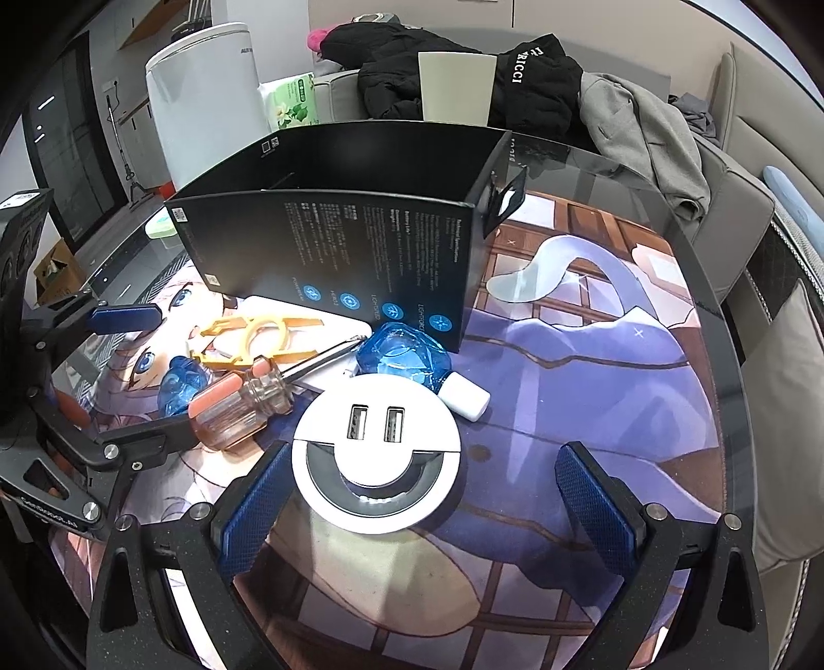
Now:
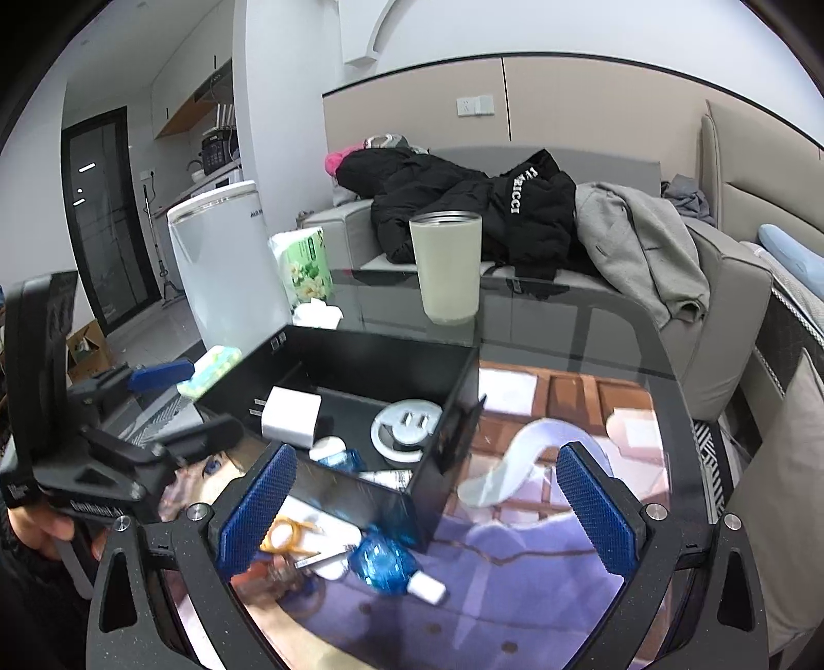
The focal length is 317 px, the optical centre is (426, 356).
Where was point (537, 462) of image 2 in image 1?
[569, 268]
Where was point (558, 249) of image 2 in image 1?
[559, 122]
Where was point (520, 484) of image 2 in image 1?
[555, 285]
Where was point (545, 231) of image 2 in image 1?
[547, 103]
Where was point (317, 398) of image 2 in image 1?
hidden
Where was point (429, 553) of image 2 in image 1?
[461, 353]
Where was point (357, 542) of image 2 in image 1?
[368, 335]
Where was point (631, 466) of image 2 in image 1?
[662, 294]
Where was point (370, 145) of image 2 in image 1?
[358, 20]
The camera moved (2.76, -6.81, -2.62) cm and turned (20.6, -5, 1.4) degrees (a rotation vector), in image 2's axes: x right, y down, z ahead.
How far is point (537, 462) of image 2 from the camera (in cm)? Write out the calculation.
Same point in image 1: (569, 268)
Lens distortion: too large to triangulate
Depth ≈ 21.0 cm
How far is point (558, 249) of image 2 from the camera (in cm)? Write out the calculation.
Same point in image 1: (559, 122)
Lens distortion: too large to triangulate
Depth ≈ 66.0 cm
